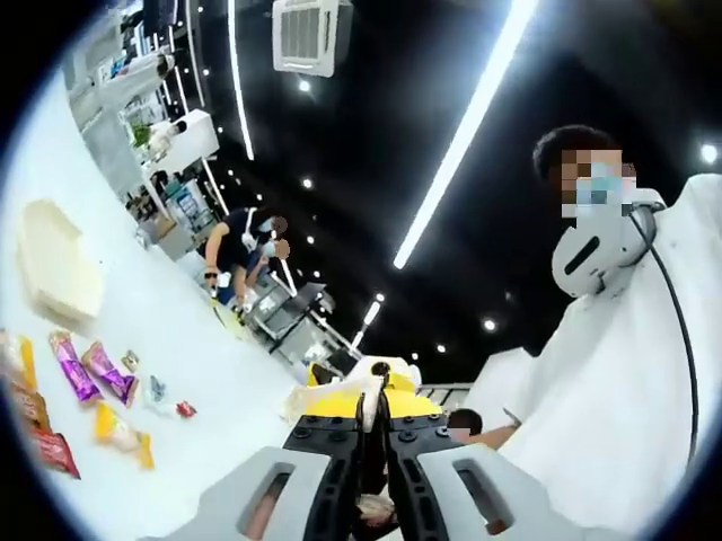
depth to the point at <543, 296>	217 cm.
measured distance the point at <256, 363> to the point at <543, 296>	281 cm.
closer to camera (the point at <166, 248> vs the point at <230, 165>)	The point at <166, 248>.
real distance the point at <230, 165> to the point at <359, 225>	397 cm.
camera range to the point at <256, 363>	107 cm.
farther item, the point at <504, 180> vs the point at <359, 225>	The point at <359, 225>.
direct distance the point at <478, 113>–the point at <166, 248>	513 cm.
camera depth of the point at <478, 113>	115 cm.
